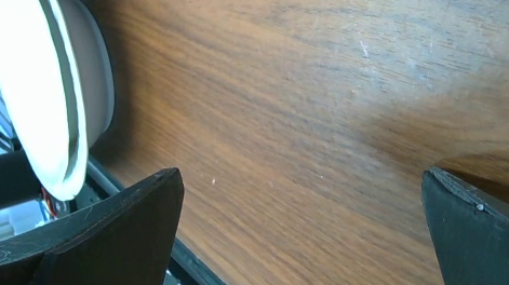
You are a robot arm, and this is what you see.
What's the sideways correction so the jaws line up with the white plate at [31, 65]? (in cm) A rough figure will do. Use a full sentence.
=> The side offset from the fingertips to the white plate at [31, 65] works out to 21 centimetres to the left.
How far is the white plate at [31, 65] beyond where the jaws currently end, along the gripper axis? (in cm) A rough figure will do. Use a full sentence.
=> For the fingertips to be even with the white plate at [31, 65], the arm must advance 16 centimetres.
